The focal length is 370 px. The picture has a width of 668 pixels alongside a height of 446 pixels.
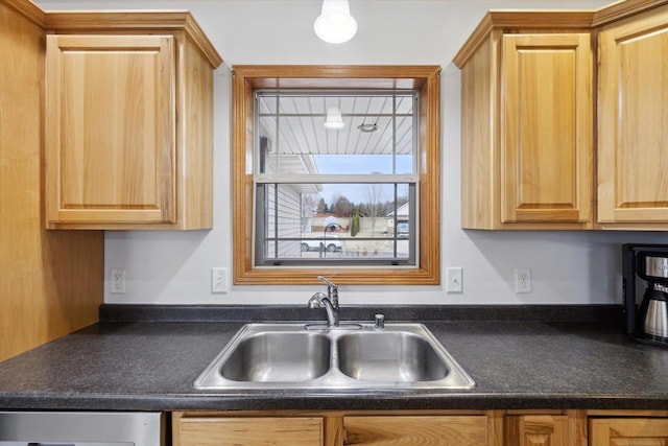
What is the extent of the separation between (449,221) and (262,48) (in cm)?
122

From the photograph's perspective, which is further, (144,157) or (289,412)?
(144,157)

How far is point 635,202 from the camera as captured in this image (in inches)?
53.0

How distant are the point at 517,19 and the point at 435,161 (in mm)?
634

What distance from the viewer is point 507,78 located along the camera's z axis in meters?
1.38

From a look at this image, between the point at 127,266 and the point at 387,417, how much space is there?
137 cm

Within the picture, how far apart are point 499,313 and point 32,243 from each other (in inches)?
76.6

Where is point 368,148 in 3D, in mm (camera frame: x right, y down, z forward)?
(186, -393, 1949)

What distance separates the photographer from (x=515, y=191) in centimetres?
139

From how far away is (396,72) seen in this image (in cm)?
175

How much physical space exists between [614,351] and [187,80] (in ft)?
6.22

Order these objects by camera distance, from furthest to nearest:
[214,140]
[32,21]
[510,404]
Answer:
[214,140] → [32,21] → [510,404]

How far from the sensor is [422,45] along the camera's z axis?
1.77 metres

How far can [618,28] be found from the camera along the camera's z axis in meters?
1.36

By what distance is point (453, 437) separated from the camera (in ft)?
3.39

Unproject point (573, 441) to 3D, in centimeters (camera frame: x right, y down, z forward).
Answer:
(68, 62, 104)

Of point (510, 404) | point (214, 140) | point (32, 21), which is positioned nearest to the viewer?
point (510, 404)

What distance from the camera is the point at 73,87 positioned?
4.49ft

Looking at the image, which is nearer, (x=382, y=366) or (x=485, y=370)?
(x=485, y=370)

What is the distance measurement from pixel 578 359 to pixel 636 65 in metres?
1.08

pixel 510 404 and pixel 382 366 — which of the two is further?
pixel 382 366

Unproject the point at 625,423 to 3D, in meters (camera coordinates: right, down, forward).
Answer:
(0.82, 0.56, 1.03)

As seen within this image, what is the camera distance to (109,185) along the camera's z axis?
1.38 meters
